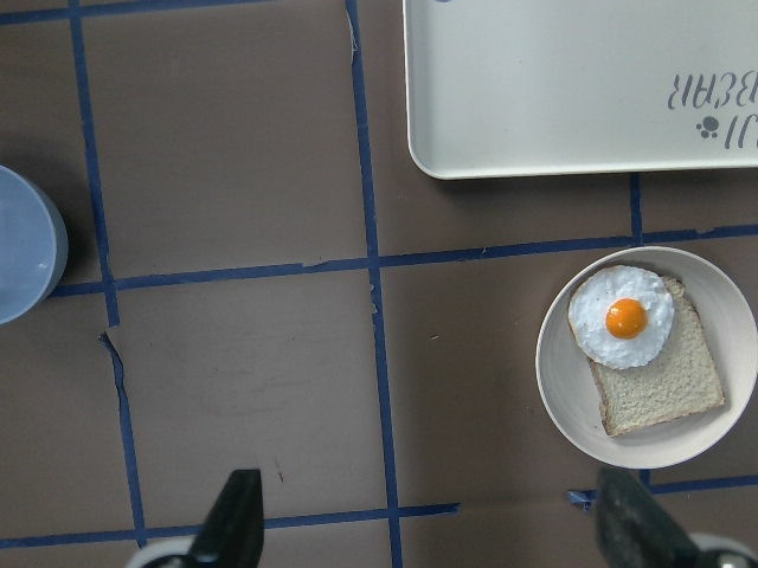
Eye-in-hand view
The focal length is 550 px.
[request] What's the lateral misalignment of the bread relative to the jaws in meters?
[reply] 0.249 m right
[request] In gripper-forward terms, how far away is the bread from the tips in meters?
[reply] roughly 0.326 m
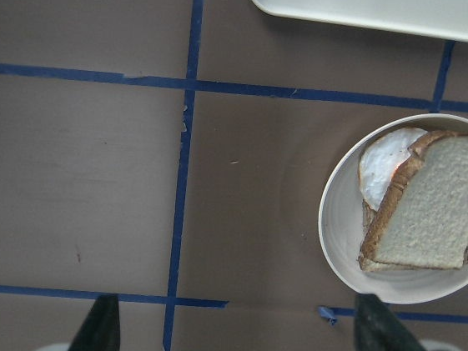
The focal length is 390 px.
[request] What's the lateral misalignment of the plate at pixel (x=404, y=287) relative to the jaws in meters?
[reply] 0.202 m right
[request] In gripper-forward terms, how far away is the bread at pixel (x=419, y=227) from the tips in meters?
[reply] roughly 0.212 m
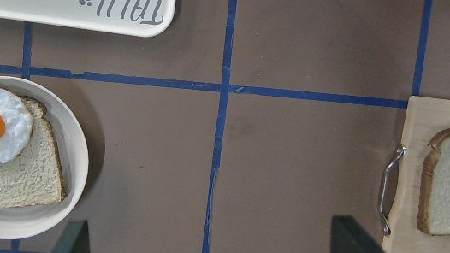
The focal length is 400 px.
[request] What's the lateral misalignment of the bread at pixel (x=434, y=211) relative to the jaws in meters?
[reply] 0.298 m right
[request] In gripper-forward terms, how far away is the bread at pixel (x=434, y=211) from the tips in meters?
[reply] roughly 0.309 m
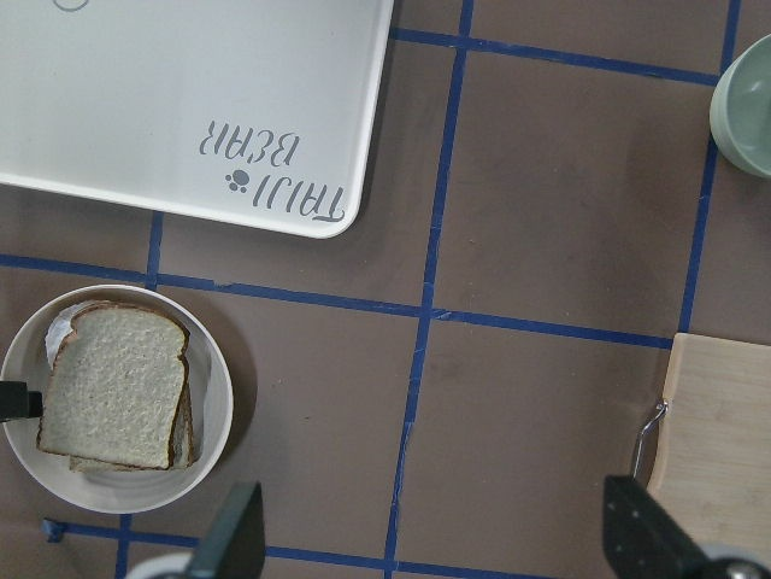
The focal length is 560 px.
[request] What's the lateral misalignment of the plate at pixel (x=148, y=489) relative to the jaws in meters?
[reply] 0.225 m left
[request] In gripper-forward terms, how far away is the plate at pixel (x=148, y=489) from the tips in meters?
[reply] roughly 0.320 m
